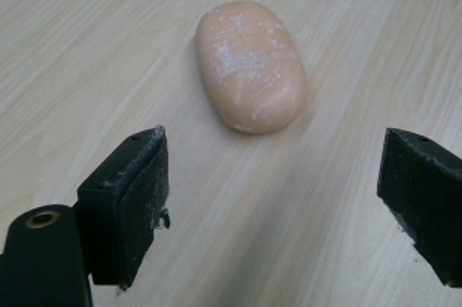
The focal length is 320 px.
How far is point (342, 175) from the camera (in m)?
0.18
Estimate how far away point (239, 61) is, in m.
0.18
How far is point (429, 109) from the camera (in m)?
0.19
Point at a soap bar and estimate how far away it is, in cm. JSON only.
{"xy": [251, 66], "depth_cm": 17.7}
